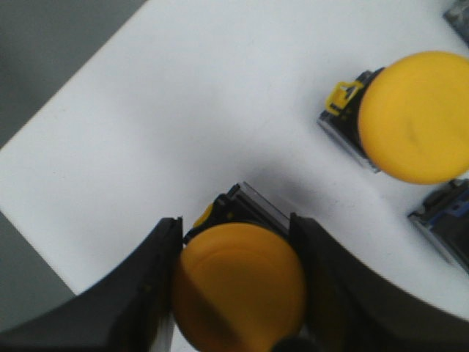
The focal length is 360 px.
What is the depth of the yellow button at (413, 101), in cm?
9.9
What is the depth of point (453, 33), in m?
0.166
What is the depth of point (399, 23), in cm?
16.8
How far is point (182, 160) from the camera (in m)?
0.182
